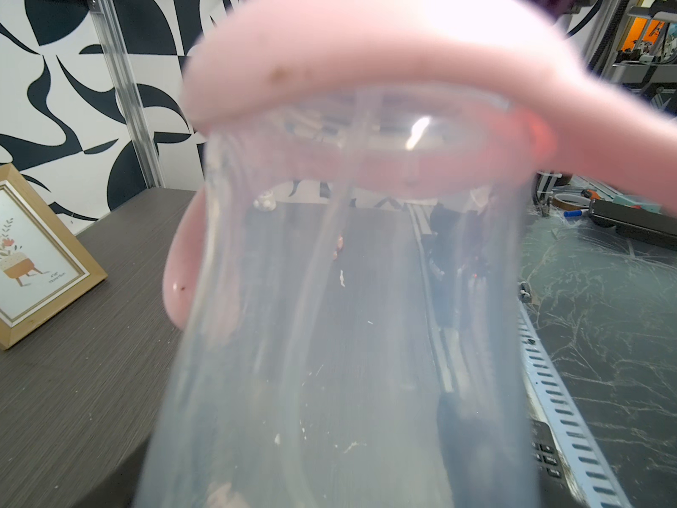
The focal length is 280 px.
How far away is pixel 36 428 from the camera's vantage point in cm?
28.2

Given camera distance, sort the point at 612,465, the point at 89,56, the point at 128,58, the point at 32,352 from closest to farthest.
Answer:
the point at 612,465 → the point at 32,352 → the point at 89,56 → the point at 128,58

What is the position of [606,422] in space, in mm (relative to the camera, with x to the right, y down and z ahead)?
(287, 170, 330)

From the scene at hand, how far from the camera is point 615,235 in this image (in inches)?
25.83

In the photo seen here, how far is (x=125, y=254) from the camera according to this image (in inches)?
20.48

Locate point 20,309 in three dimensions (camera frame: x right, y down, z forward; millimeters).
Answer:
(-430, 71, 359)

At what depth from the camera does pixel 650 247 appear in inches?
24.40

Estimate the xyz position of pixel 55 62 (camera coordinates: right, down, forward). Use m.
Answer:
(-0.571, -0.361, 0.522)

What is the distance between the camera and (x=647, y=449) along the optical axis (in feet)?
1.01

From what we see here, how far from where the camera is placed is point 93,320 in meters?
0.40

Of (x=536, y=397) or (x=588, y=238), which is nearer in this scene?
(x=536, y=397)

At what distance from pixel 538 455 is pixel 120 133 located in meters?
0.98

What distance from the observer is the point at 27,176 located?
1.634 feet

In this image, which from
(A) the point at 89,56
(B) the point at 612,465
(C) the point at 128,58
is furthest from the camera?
(C) the point at 128,58

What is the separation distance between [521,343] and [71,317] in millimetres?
645

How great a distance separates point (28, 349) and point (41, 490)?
195mm

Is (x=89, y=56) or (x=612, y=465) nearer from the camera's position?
(x=612, y=465)

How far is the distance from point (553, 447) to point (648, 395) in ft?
0.50

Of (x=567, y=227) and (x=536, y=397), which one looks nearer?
(x=536, y=397)

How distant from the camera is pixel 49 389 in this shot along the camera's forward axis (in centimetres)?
31.4

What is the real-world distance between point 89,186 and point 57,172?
7.1 centimetres

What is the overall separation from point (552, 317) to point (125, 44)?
3.358 ft

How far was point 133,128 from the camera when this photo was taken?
0.72 metres
